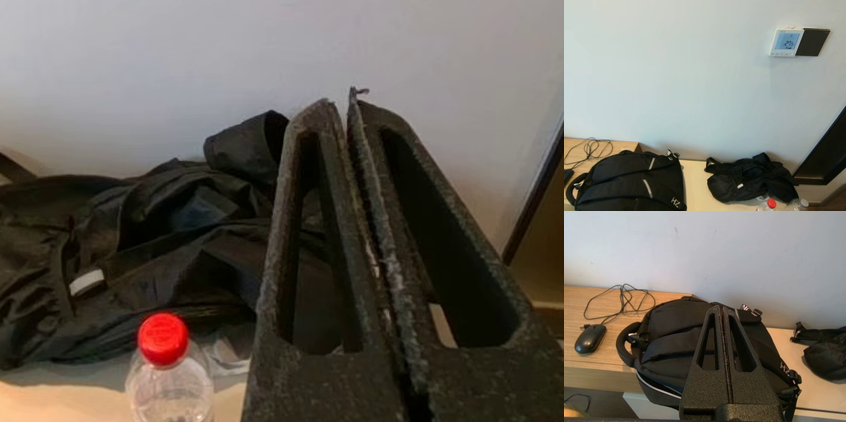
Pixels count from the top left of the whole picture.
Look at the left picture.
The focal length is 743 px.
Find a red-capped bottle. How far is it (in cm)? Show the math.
Pixel: (170, 402)
Edge pixels: (130, 409), (213, 393)
Size in the image = √((213 − 130)² + (409 − 393)²) = 85 px
Actual size ≈ 6.1 cm
Depth = focal length × actual size ÷ size in the image = 743 × 6.1 ÷ 85 = 53.3 cm
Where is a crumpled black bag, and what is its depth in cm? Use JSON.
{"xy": [79, 266], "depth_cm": 70.0}
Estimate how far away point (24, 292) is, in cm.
66.0
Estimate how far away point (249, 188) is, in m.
0.686
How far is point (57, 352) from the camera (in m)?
0.653
